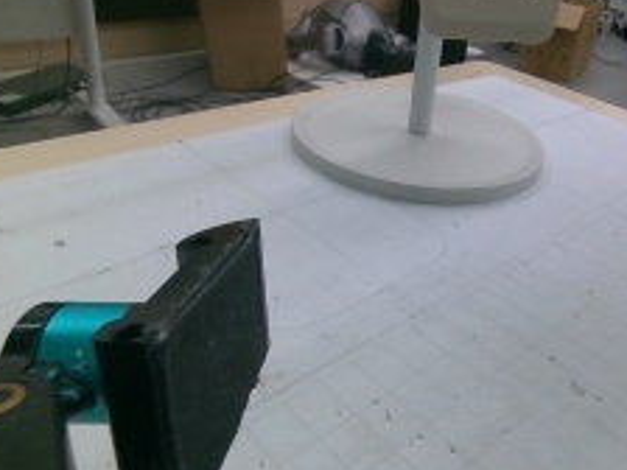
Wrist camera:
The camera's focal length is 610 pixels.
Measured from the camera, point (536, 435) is 24 cm away.
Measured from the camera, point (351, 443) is 24 cm away.
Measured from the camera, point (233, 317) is 9 cm away.
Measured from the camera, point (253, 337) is 10 cm away.
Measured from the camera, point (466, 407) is 26 cm away.
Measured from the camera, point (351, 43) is 254 cm away.
